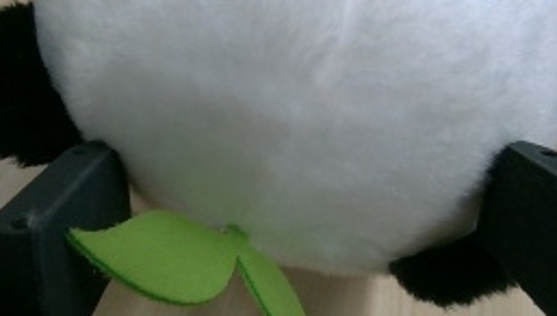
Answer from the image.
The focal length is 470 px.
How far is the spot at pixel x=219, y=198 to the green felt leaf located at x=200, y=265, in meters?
0.014 m
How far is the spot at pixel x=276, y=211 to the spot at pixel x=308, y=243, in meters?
0.010 m
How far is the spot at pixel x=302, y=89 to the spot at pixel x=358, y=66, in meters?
0.009 m
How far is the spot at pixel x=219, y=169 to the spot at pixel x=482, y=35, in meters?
0.048 m
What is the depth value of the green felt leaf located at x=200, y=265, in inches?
2.8 in
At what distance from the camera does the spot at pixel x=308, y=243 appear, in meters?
0.086 m
